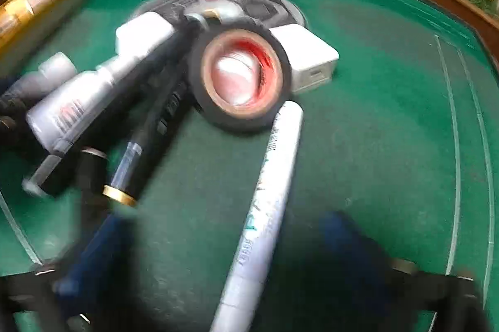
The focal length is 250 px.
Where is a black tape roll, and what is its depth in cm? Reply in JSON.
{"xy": [243, 33], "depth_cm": 13.3}
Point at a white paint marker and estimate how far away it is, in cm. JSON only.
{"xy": [243, 288], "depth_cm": 9.0}
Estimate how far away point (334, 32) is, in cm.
23.0
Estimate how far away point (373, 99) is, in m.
0.169
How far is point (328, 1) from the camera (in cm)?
28.6
